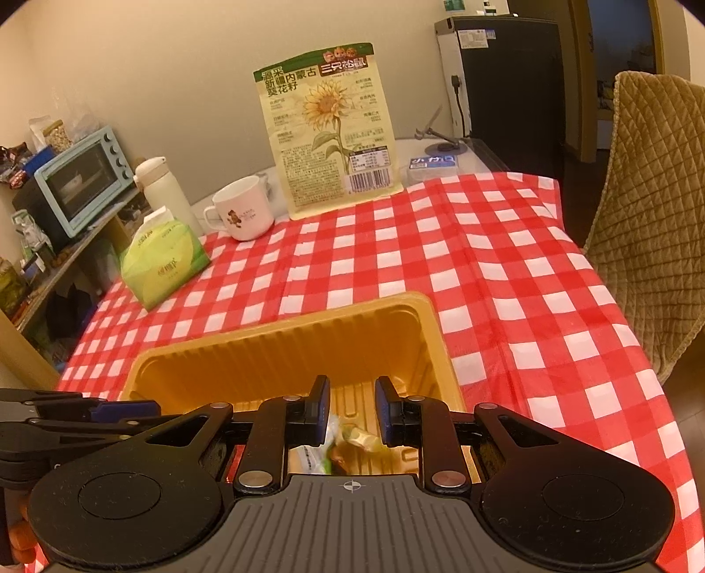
Range to the toaster oven at 79,185, in m? Digits only. 0.867
I need the actual distance from the yellow-green candy at 357,439 to the toaster oven at 79,185, not the on-screen one. Report lengths in m. Digits only. 1.337
Can you tell if the tray at 282,326 is more than 0.13 metres away from the camera? Write 1 for yes and 0 for no. 1
Depth-wise, which is further back, point 110,255 or the yellow-green candy at 357,439? point 110,255
whats closer to the camera point 217,543 or point 110,91 point 217,543
Point 331,34 vs point 203,132, which is nearer the lens? point 331,34
Calculate the distance from the tray at 282,326 to point 110,255. Report lengths in m. Digits only. 1.203
Compared with point 298,361, is point 330,282 closer to the camera? Write 1 for yes and 0 for no. 0
